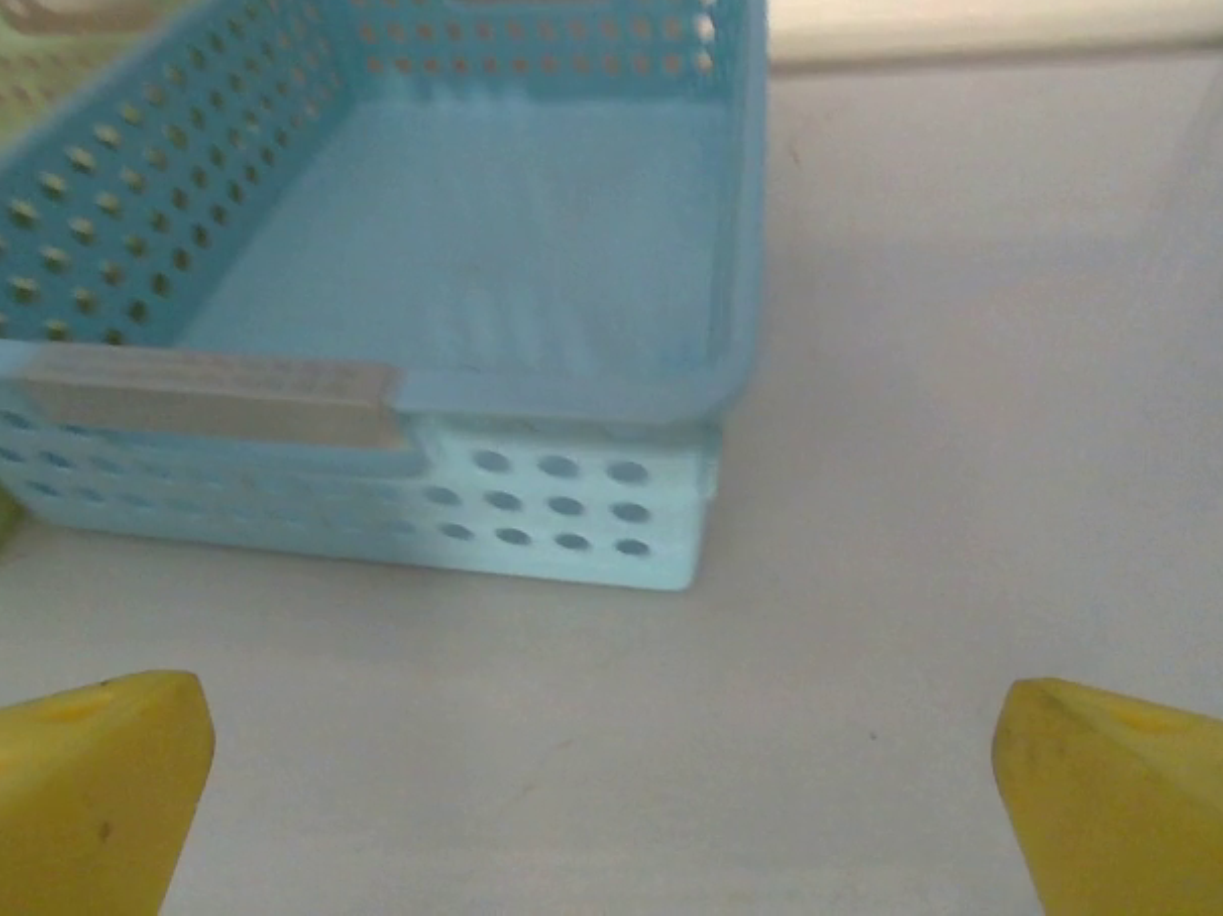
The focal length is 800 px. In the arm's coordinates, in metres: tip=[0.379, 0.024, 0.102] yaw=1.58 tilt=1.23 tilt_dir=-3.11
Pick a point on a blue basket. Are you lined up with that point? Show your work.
Blue basket: pixel (553, 452)
Spot straight below the gripper: (629, 903)
Error right in the image ≈ -0.010 m
Error up in the image ≈ 0.063 m
Image right, in the arm's axes = (cos(yaw), sin(yaw)) = (cos(1.58), sin(1.58)) = (-0.009, 1.000)
Image up, in the arm's axes = (-sin(yaw), cos(yaw)) = (-1.000, -0.009)
Move = error right × image right + error up × image up = -0.010 × (-0.009, 1.000) + 0.063 × (-1.000, -0.009) = (-0.063, -0.011) m
New position = tip + move = (0.379, 0.024) + (-0.063, -0.011) = (0.316, 0.013) m
Length of the move = √((-0.063)² + (-0.011)²) = 0.064 m
Lined up (within 0.02 m)? 0.064 ≥ 0.02, so no
